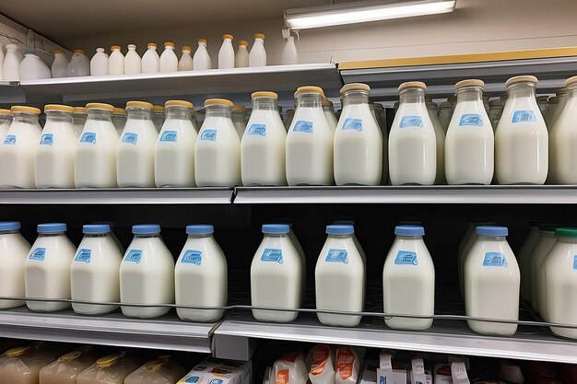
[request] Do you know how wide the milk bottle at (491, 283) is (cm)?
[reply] approximately 11.0 centimetres
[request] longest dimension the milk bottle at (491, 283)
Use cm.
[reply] approximately 21.8 centimetres
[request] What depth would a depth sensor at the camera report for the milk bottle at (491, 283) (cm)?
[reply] approximately 100.5 centimetres
